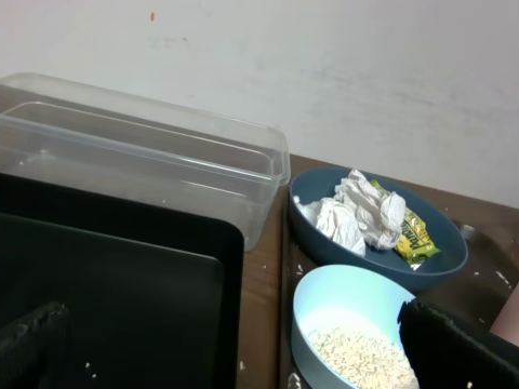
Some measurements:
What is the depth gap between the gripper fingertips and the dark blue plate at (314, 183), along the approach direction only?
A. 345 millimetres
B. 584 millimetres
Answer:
A. 345 millimetres
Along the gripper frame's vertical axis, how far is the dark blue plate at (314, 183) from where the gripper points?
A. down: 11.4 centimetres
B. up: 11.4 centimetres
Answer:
A. down: 11.4 centimetres
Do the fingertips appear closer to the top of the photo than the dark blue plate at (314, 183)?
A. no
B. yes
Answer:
A. no
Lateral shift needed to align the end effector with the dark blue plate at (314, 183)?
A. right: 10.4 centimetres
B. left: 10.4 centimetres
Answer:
A. right: 10.4 centimetres
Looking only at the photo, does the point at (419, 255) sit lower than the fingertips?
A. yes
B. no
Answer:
B. no
